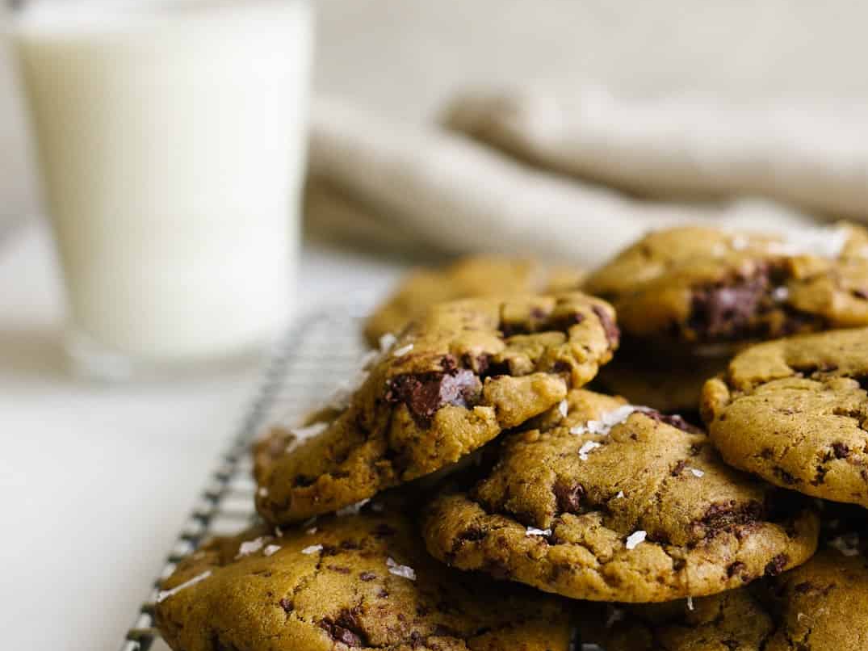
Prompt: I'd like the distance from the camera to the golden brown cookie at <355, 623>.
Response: Approximately 415 millimetres

